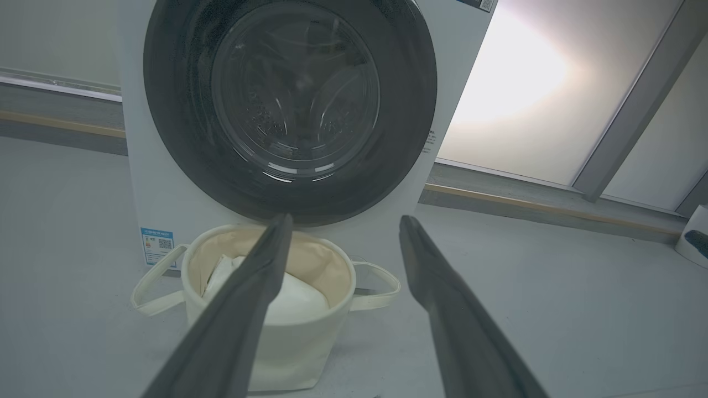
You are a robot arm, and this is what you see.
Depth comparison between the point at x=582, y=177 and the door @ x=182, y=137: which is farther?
point at x=582, y=177
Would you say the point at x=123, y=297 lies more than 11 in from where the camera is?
yes
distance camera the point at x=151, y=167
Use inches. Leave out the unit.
20.6
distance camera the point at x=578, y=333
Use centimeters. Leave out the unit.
82.3
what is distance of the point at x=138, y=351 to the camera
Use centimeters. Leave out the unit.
50.4
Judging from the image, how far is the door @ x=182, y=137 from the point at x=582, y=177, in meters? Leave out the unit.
2.301
